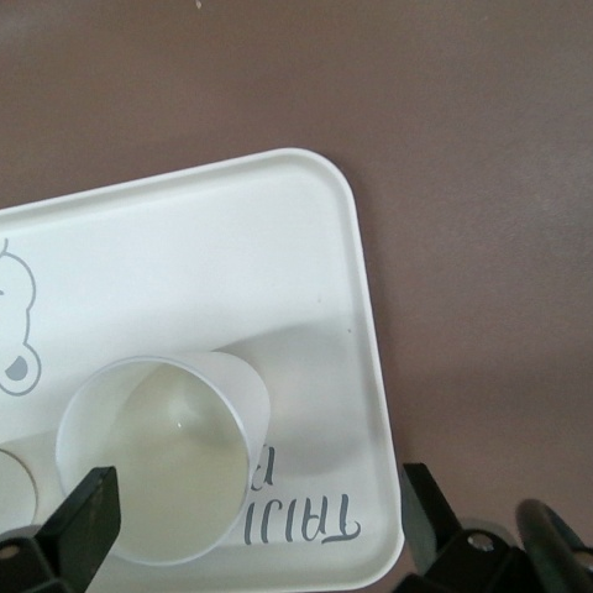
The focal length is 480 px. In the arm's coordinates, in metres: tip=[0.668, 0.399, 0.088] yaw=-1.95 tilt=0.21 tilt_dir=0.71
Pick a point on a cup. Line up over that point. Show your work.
Cup: at (179, 423)
Spot straight below the gripper: (299, 410)
Gap right in the image: about -0.064 m
Gap up in the image: about -0.008 m
Image right, in the arm's axes = (cos(yaw), sin(yaw)) = (cos(-1.95), sin(-1.95)) = (-0.370, -0.929)
Image up, in the arm's axes = (-sin(yaw), cos(yaw)) = (0.929, -0.370)
Move = gap right * image right + gap up * image up = -0.064 * (-0.370, -0.929) + (-0.008) * (0.929, -0.370) = (0.016, 0.062) m
Target = tip + move = (0.668, 0.399) + (0.016, 0.062) = (0.684, 0.461) m
Distance to move = sqrt(0.016^2 + 0.062^2) = 0.064 m
Already lined up (within 0.02 m)? 0.064 >= 0.02, so no
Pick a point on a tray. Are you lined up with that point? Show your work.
Tray: at (231, 256)
Spot straight below the gripper: (299, 410)
Gap right in the image: about -0.034 m
Gap up in the image: about 0.080 m
Image right, in the arm's axes = (cos(yaw), sin(yaw)) = (cos(-1.95), sin(-1.95)) = (-0.370, -0.929)
Image up, in the arm's axes = (-sin(yaw), cos(yaw)) = (0.929, -0.370)
Move = gap right * image right + gap up * image up = -0.034 * (-0.370, -0.929) + 0.080 * (0.929, -0.370) = (0.087, 0.002) m
Target = tip + move = (0.668, 0.399) + (0.087, 0.002) = (0.755, 0.401) m
Distance to move = sqrt(0.087^2 + 0.002^2) = 0.087 m
Lined up (within 0.02 m)? 0.087 >= 0.02, so no
